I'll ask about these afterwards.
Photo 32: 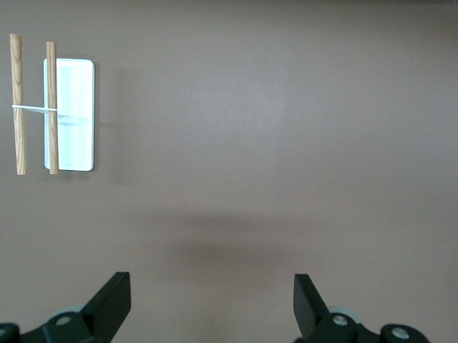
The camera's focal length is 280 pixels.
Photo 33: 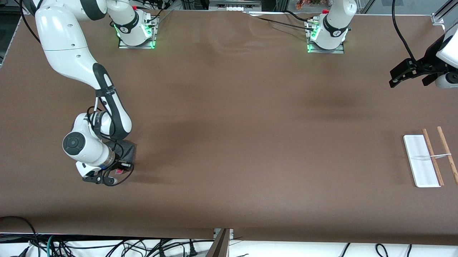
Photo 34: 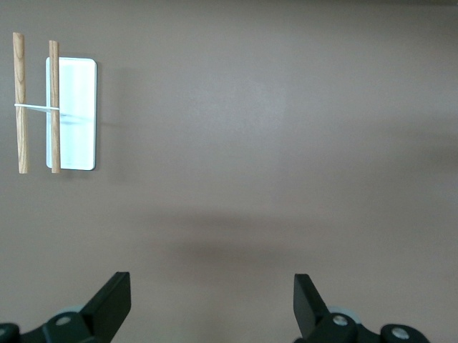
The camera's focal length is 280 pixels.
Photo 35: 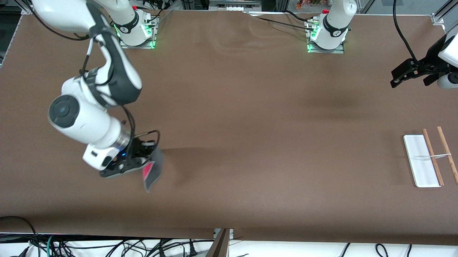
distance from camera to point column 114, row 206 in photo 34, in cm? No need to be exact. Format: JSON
{"result_cm": 62}
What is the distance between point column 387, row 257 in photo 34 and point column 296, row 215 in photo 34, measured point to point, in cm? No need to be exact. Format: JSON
{"result_cm": 23}
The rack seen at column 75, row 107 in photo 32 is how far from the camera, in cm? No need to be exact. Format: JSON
{"result_cm": 60}
